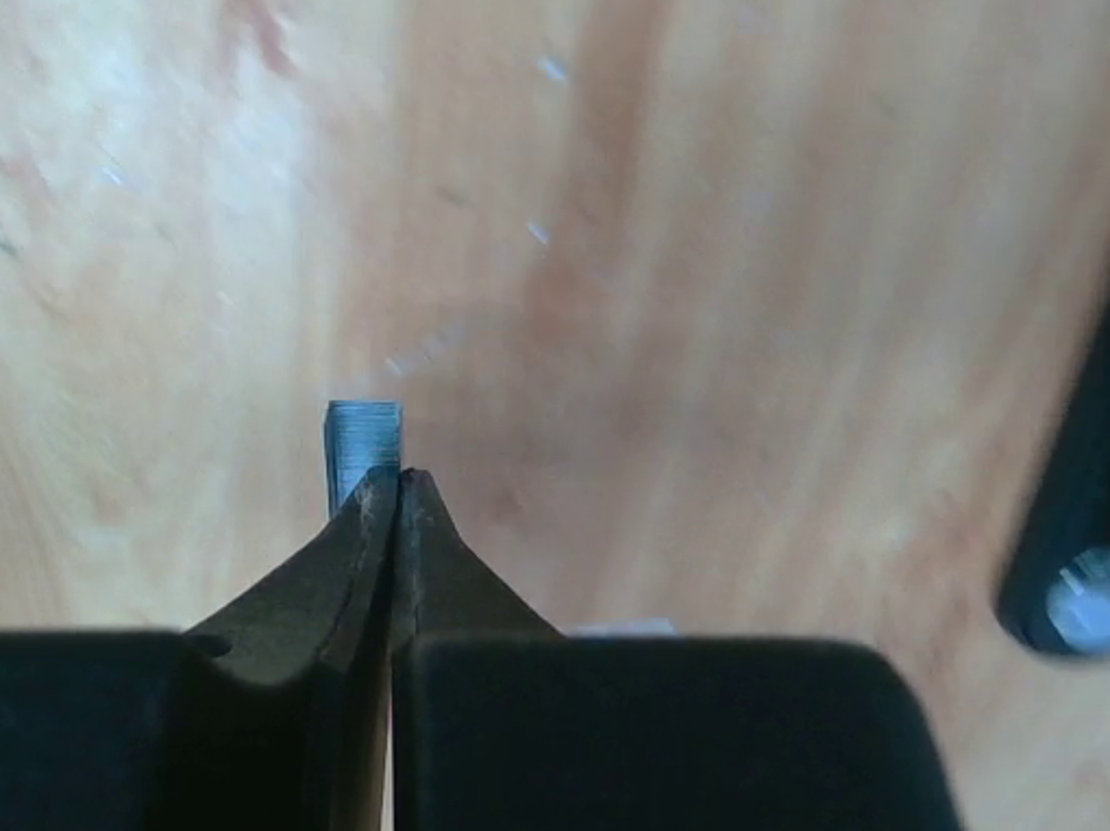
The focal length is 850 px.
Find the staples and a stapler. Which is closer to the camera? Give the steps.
Staples: at (364, 440), depth ~ 15.1 cm
Stapler: at (1078, 492), depth ~ 17.9 cm
Comparison: 15.1 < 17.9
Closer: staples
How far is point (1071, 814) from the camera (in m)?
0.236
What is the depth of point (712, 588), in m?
0.199
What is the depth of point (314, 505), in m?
0.190
